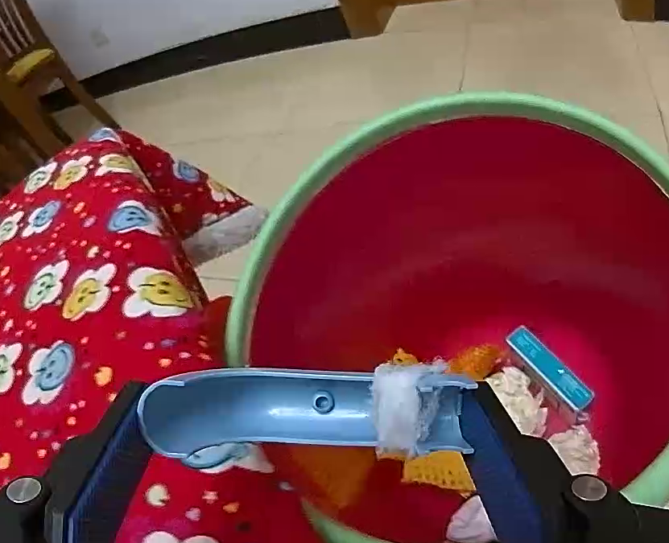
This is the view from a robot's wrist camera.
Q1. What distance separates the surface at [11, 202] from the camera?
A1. 36.9 centimetres

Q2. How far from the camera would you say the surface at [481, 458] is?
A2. 9.9 centimetres

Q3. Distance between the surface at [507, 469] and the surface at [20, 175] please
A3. 148.6 centimetres

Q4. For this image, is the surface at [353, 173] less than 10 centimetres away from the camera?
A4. No

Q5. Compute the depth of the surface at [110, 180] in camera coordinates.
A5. 31.1 centimetres

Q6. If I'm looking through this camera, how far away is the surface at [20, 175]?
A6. 120.3 centimetres

